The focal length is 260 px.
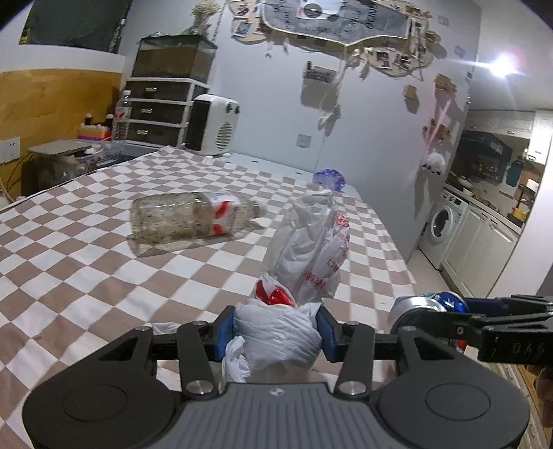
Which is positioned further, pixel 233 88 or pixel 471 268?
pixel 471 268

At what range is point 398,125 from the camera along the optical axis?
0.978m

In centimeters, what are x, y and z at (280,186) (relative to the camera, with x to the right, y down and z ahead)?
(1.2, -11.0, 75.0)

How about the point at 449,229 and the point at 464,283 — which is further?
the point at 449,229

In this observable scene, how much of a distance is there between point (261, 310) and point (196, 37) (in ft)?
3.532

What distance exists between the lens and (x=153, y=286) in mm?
251

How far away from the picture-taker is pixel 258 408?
1.95 inches

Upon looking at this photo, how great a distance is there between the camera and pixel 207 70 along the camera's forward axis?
982 mm

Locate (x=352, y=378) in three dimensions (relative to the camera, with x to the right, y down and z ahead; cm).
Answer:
(2.2, 4.2, 6.1)

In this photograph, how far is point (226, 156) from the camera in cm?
99.5

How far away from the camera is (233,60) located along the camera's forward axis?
3.234ft

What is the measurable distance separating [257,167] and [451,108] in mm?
919

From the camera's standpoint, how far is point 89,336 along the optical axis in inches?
6.46

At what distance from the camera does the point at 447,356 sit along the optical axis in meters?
0.066

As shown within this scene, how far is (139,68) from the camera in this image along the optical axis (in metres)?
0.848

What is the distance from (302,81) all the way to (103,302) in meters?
1.077

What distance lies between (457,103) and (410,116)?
26.7cm

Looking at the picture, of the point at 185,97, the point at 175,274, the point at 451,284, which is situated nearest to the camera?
the point at 175,274

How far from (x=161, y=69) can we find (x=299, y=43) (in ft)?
1.895

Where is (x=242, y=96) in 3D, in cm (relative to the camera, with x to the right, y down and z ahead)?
(-14.6, -57.3, 104.5)

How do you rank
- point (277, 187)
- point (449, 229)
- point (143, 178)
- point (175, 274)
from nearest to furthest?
point (175, 274), point (143, 178), point (277, 187), point (449, 229)

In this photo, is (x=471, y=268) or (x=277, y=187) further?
(x=471, y=268)
